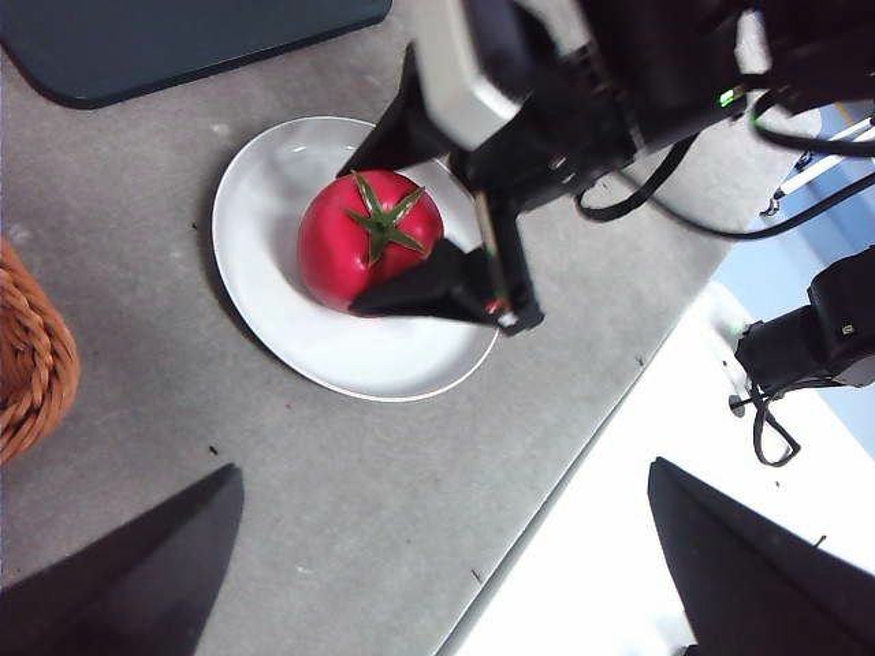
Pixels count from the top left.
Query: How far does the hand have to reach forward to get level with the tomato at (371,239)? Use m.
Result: 0.215 m
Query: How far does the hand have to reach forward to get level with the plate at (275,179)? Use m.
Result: 0.273 m
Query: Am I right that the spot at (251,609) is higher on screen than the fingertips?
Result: no
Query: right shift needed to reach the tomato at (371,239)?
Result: no
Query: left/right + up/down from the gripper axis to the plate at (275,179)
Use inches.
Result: left 4.1 in, up 1.0 in
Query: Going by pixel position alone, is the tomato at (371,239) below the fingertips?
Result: no
